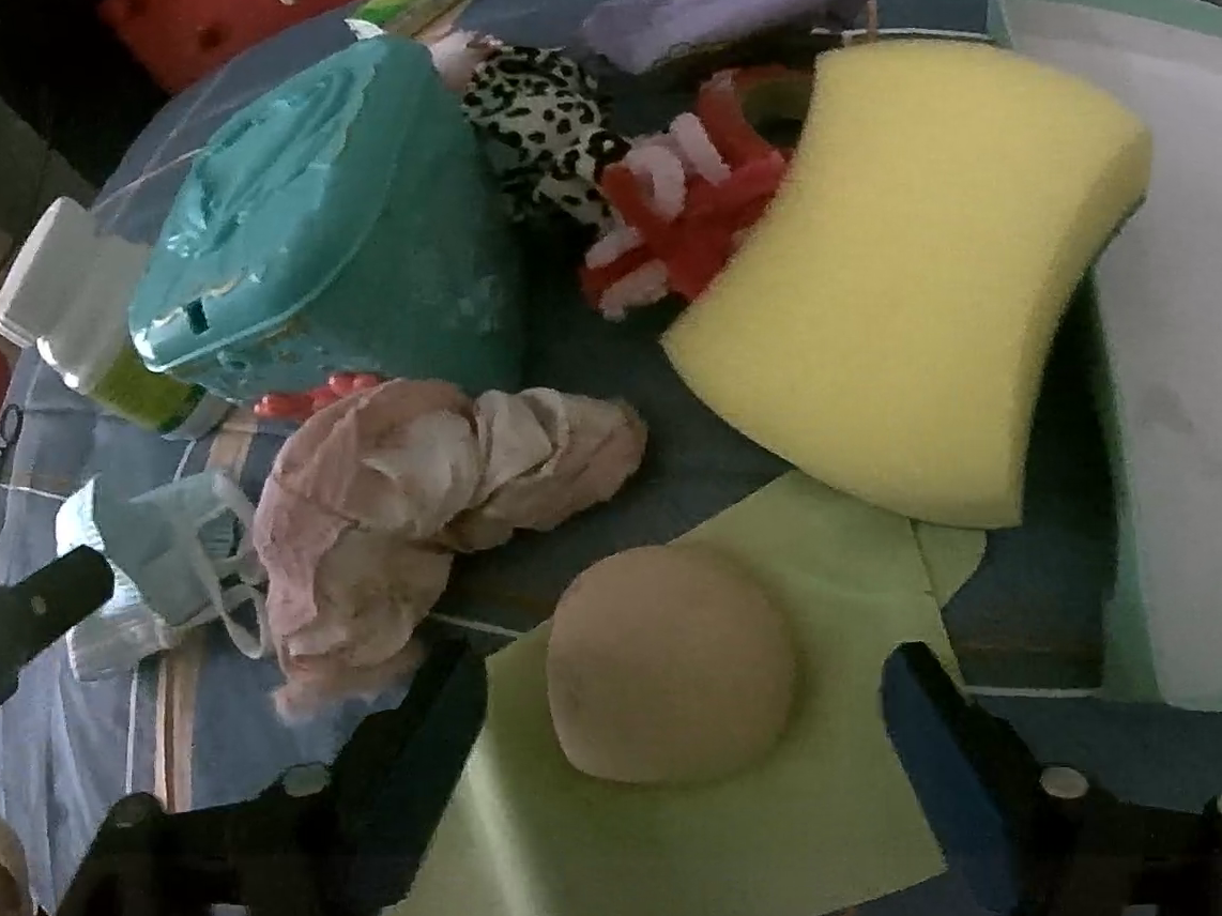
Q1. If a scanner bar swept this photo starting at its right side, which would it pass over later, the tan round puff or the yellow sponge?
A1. The tan round puff.

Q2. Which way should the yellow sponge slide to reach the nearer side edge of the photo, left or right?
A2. Right.

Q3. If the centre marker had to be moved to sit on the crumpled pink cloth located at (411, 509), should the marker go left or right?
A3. Left.

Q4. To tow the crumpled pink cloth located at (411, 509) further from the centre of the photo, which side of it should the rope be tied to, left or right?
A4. Left.

